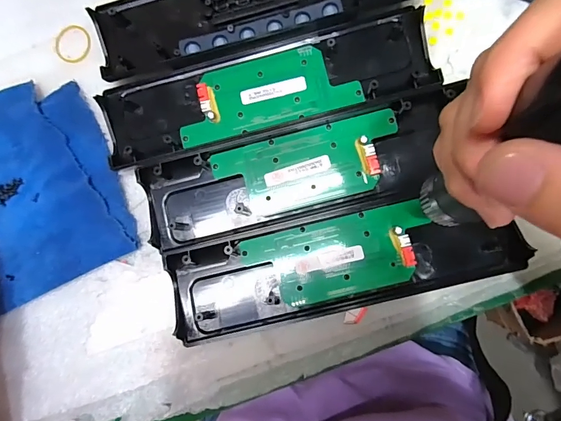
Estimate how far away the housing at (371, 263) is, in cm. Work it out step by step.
Endpoints: (176, 304), (517, 226)
Real size ≈ 25.0 cm
Size in pixels = √((517 − 176)² + (304 − 226)²) = 350 px
Focal length ≈ 380 px
Distance = focal length × real size / size in pixels = 380 × 25.0 / 350 = 27.1 cm
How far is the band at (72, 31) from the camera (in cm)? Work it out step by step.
Endpoints: (73, 24), (73, 63)
Real size ≈ 3.1 cm
Size in pixels = 63 − 24 = 39 px
Distance = focal length × real size / size in pixels = 380 × 3.1 / 39 = 30.2 cm
